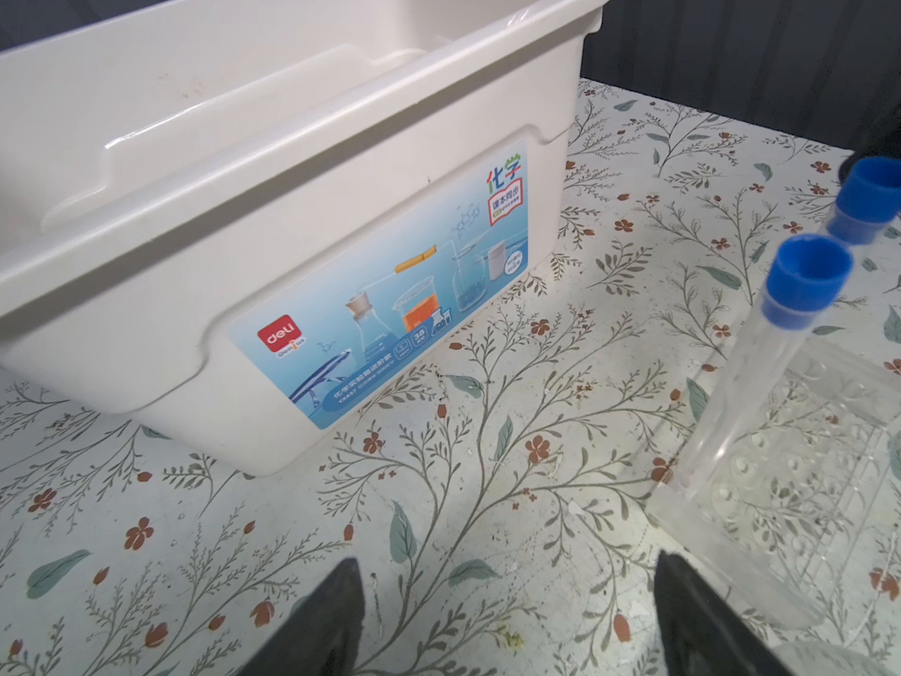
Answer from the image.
Prompt: If the photo were rotated a quarter turn clockwise, would the test tube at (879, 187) end up nearer the bottom or top?
(A) top
(B) bottom
Response: (B) bottom

Prompt: After spinning the image half a turn, is the test tube on the left-hand side?
(A) no
(B) yes
Response: (B) yes

